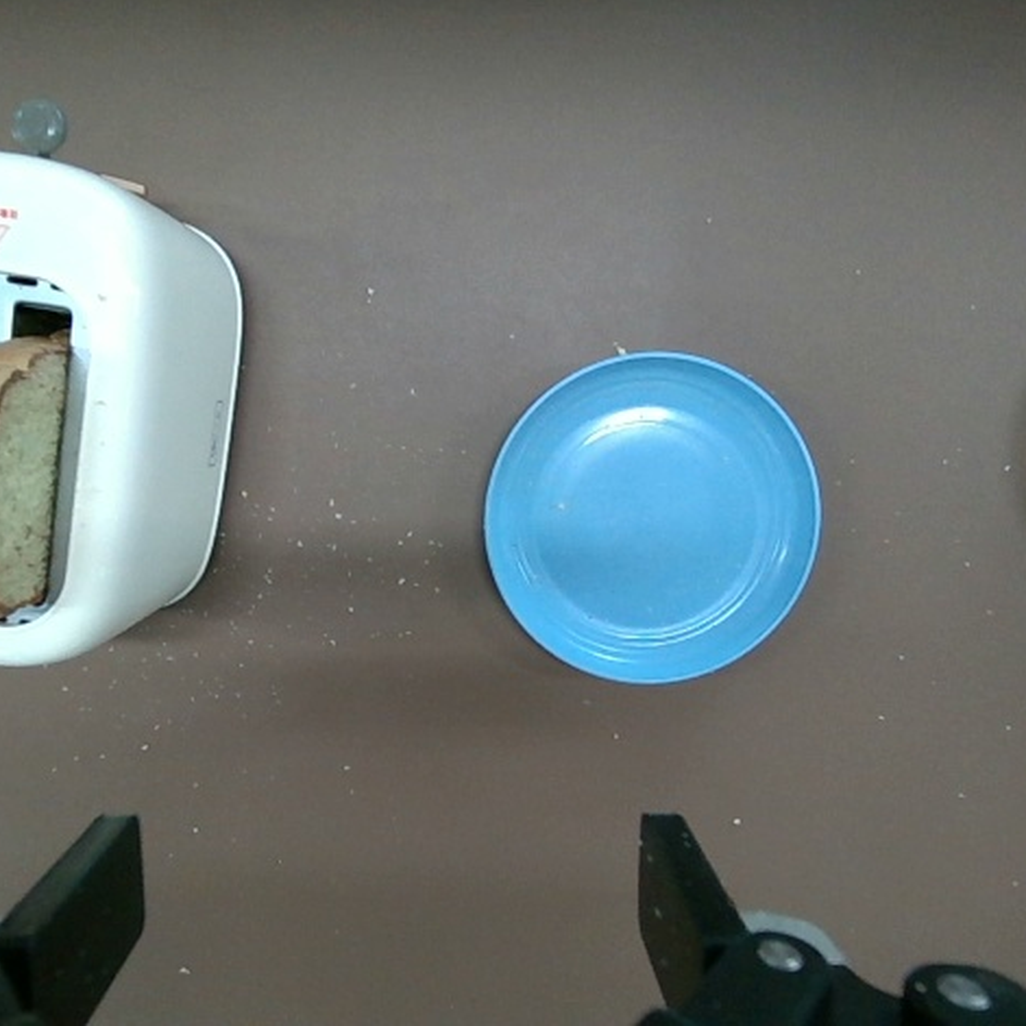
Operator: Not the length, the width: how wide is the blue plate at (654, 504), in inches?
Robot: Roughly 8 in.
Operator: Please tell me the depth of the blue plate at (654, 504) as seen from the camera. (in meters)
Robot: Roughly 0.52 m.
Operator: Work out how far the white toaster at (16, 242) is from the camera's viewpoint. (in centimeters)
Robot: Roughly 35 cm.
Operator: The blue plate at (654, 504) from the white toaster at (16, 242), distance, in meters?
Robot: Roughly 0.36 m.
